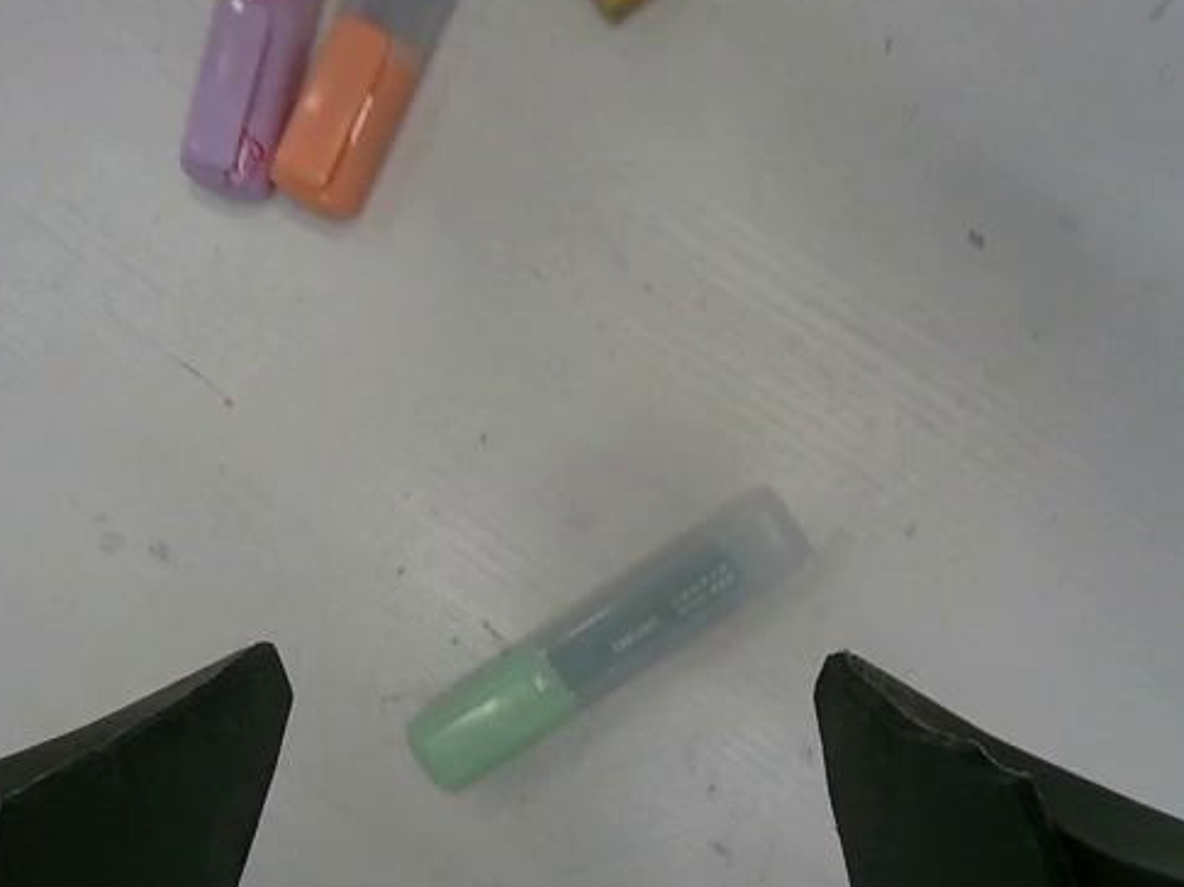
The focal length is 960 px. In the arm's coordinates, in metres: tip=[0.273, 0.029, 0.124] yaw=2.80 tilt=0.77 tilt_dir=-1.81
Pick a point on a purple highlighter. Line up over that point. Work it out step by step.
Purple highlighter: pixel (266, 3)
Where the gripper would land: (610, 577)
Offset right in the image ≈ -0.084 m
Offset up in the image ≈ 0.143 m
Image right, in the arm's axes = (cos(yaw), sin(yaw)) = (cos(2.80), sin(2.80)) = (-0.942, 0.335)
Image up, in the arm's axes = (-sin(yaw), cos(yaw)) = (-0.335, -0.942)
Move = offset right × image right + offset up × image up = -0.084 × (-0.942, 0.335) + 0.143 × (-0.335, -0.942) = (0.031, -0.163) m
Goal = tip + move = (0.273, 0.029) + (0.031, -0.163) = (0.304, -0.134) m
Distance to move = √(0.031² + (-0.163)²) = 0.166 m
Already lined up (within 0.02 m)? 0.166 ≥ 0.02, so no
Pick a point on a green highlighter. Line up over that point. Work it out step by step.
Green highlighter: pixel (732, 556)
Where the gripper would land: (610, 577)
Offset right in the image ≈ 0.032 m
Offset up in the image ≈ 0.007 m
Image right, in the arm's axes = (cos(yaw), sin(yaw)) = (cos(2.80), sin(2.80)) = (-0.942, 0.335)
Image up, in the arm's axes = (-sin(yaw), cos(yaw)) = (-0.335, -0.942)
Move = offset right × image right + offset up × image up = 0.032 × (-0.942, 0.335) + 0.007 × (-0.335, -0.942) = (-0.032, 0.004) m
Goal = tip + move = (0.273, 0.029) + (-0.032, 0.004) = (0.241, 0.033) m
Distance to move = √((-0.032)² + 0.004²) = 0.032 m
Already lined up (within 0.02 m)? 0.032 ≥ 0.02, so no
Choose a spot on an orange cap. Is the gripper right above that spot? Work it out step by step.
Orange cap: pixel (359, 88)
Where the gripper would land: (610, 577)
Offset right in the image ≈ -0.060 m
Offset up in the image ≈ 0.122 m
Image right, in the arm's axes = (cos(yaw), sin(yaw)) = (cos(2.80), sin(2.80)) = (-0.942, 0.335)
Image up, in the arm's axes = (-sin(yaw), cos(yaw)) = (-0.335, -0.942)
Move = offset right × image right + offset up × image up = -0.060 × (-0.942, 0.335) + 0.122 × (-0.335, -0.942) = (0.016, -0.135) m
Goal = tip + move = (0.273, 0.029) + (0.016, -0.135) = (0.289, -0.106) m
Distance to move = √(0.016² + (-0.135)²) = 0.136 m
Lined up (within 0.02 m)? 0.136 ≥ 0.02, so no
